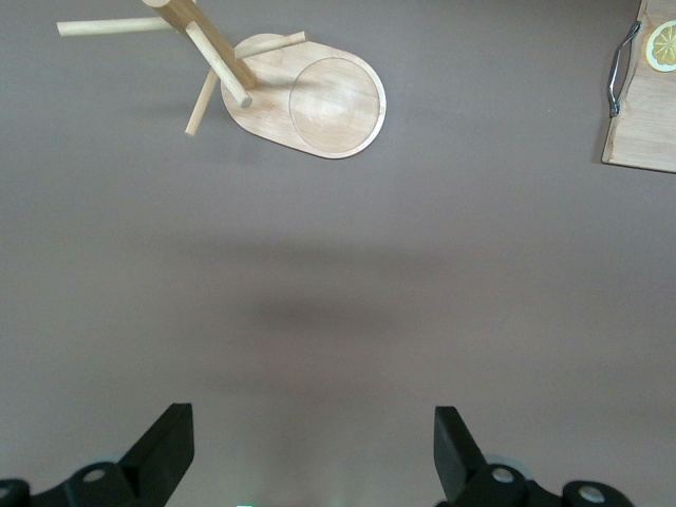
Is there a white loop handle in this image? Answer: No
How far is the surface at (x=353, y=16) from the rack at (x=317, y=95), in mm? Answer: 107
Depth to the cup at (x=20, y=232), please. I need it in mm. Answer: No cup in view
